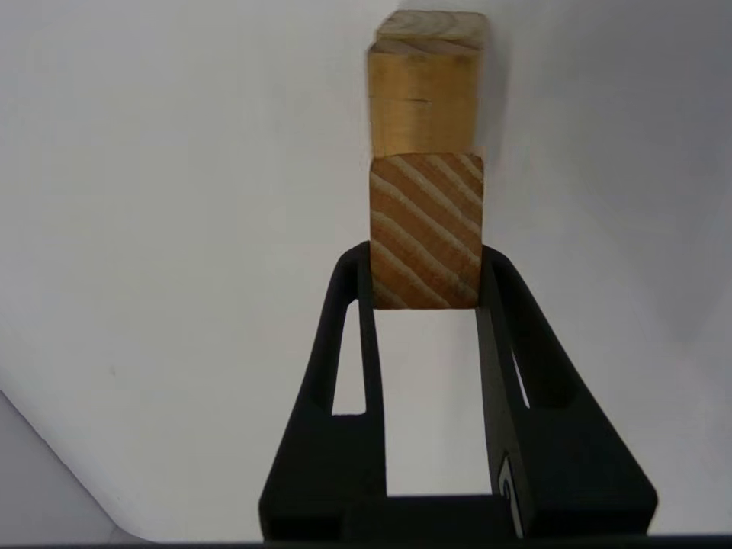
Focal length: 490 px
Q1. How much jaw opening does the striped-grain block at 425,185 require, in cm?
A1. 2.4 centimetres.

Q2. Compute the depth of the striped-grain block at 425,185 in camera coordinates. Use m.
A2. 0.106 metres.

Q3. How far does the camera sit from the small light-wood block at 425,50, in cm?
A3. 12.7 centimetres.

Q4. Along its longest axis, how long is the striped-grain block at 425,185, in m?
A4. 0.034 metres.

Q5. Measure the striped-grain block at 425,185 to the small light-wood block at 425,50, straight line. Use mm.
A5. 44 millimetres.

